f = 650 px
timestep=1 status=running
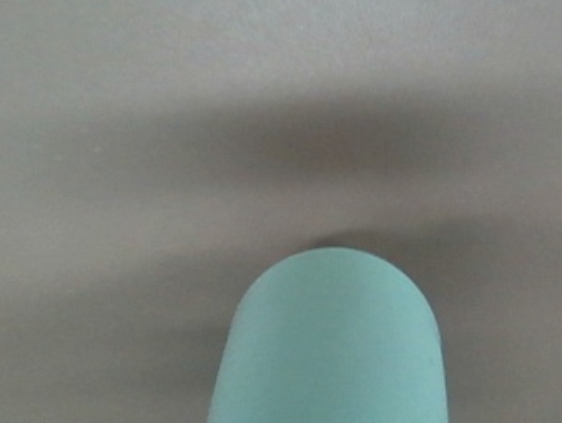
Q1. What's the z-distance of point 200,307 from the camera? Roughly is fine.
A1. 26 centimeters

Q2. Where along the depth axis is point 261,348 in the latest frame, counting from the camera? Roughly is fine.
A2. 17 centimeters

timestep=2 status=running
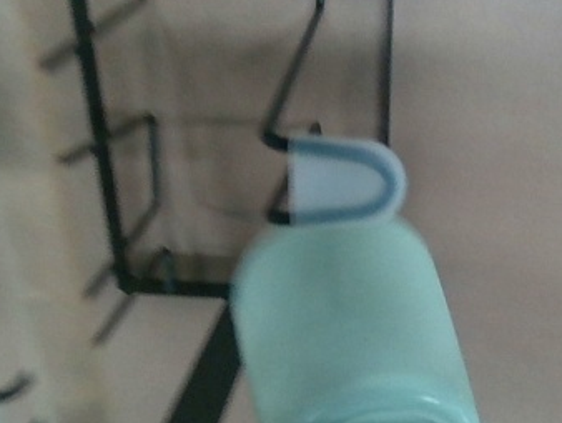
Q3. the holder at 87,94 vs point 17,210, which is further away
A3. the holder at 87,94

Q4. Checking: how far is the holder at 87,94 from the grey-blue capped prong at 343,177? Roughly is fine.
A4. 19 centimeters

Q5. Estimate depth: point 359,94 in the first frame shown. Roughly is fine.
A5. 23 centimeters

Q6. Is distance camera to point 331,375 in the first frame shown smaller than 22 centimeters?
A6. yes

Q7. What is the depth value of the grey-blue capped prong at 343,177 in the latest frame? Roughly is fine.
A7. 14 centimeters

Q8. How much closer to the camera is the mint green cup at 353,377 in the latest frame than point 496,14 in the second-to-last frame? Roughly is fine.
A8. 5 centimeters

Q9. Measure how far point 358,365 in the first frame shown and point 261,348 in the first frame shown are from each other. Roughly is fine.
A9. 3 centimeters

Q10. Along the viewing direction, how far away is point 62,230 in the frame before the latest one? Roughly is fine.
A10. 25 centimeters

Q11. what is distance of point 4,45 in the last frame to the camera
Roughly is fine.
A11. 13 centimeters

